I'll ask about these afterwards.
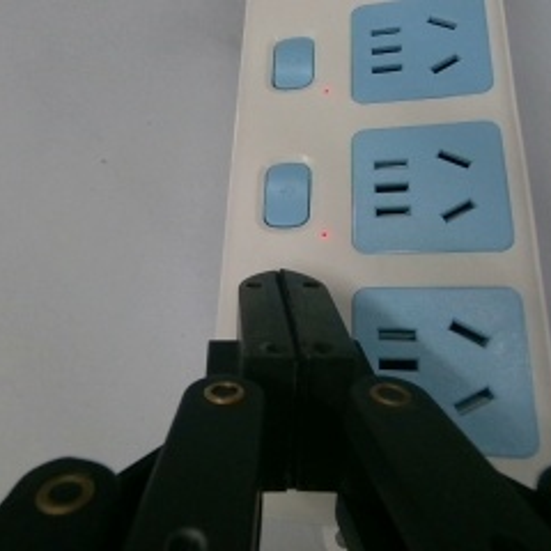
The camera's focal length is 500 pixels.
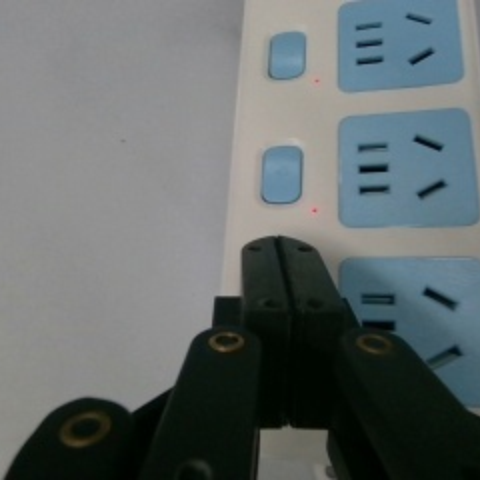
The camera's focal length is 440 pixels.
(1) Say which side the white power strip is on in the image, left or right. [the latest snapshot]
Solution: right
